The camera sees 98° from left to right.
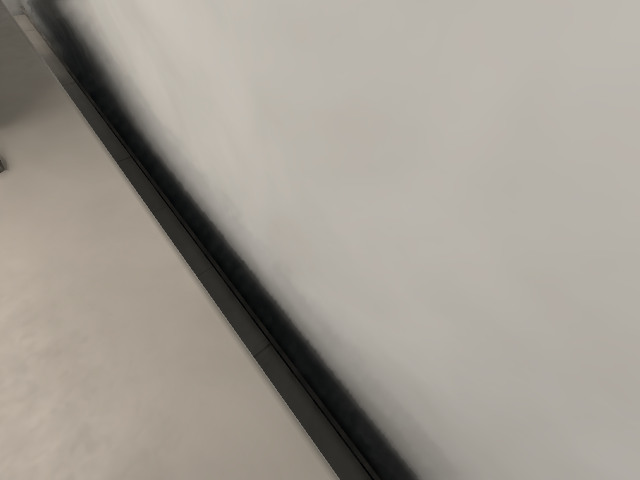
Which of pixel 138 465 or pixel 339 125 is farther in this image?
pixel 138 465

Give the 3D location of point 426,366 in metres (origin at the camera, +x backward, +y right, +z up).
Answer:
(-0.398, 0.154, -0.182)

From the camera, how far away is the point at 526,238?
19.5 cm

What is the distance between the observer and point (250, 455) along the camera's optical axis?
522 mm

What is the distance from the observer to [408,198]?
25.9 centimetres

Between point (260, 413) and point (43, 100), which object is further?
point (43, 100)

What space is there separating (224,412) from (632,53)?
69.0 cm

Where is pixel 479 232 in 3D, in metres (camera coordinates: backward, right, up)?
(-0.221, 0.128, 0.006)

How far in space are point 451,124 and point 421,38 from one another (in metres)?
0.06

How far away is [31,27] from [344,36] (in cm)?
464.5

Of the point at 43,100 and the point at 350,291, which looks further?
the point at 43,100

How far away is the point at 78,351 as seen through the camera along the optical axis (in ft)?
1.90

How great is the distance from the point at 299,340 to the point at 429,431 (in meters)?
0.56

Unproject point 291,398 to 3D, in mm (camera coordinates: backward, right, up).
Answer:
(-1384, -143, -795)

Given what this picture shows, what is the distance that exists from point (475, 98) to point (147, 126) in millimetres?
1258

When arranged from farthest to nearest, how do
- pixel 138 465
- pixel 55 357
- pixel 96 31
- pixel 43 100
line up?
pixel 43 100 → pixel 96 31 → pixel 55 357 → pixel 138 465

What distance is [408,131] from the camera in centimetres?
22.2

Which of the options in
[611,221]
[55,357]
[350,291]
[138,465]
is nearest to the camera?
[611,221]

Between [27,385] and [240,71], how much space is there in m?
0.71

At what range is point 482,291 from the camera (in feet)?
0.82

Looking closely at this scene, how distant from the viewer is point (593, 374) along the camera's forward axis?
210 millimetres

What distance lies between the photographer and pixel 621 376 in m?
0.20

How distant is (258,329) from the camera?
5.072 ft
